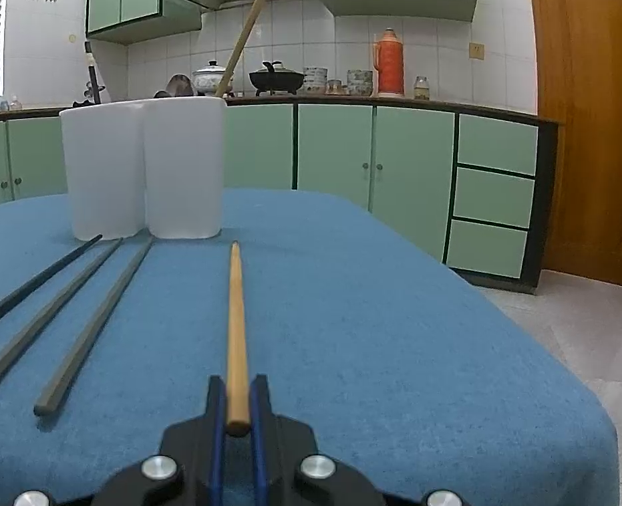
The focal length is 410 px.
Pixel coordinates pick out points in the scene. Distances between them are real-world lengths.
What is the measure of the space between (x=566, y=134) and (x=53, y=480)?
2.550m

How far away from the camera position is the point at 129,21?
206.6cm

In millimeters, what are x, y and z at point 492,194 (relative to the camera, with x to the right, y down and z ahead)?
(810, -266, 1685)

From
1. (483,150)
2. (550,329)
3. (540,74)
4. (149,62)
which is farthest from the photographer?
(149,62)

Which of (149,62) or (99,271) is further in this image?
(149,62)

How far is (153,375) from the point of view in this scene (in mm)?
152

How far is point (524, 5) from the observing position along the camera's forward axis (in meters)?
1.811

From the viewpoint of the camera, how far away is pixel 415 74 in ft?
7.013

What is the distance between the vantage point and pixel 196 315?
205 mm

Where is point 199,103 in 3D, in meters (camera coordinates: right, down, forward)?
(-0.089, -0.127, 0.319)

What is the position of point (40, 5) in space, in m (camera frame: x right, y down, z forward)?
(-1.542, -1.591, 1.763)

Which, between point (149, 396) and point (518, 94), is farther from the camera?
point (518, 94)

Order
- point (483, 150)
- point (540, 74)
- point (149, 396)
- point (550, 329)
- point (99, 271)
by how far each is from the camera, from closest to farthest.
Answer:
point (149, 396) → point (99, 271) → point (550, 329) → point (483, 150) → point (540, 74)

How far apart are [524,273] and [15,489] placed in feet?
6.444

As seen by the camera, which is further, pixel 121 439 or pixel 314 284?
pixel 314 284

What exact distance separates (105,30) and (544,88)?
268.4cm

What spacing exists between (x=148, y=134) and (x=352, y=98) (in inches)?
62.94

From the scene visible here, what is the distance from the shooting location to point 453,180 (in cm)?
172.7

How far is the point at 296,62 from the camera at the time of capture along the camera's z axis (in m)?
2.311

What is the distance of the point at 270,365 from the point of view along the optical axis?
6.61 inches

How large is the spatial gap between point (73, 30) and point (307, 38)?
151.4cm

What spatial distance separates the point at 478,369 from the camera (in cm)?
17.3

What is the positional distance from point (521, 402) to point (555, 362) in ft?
0.165
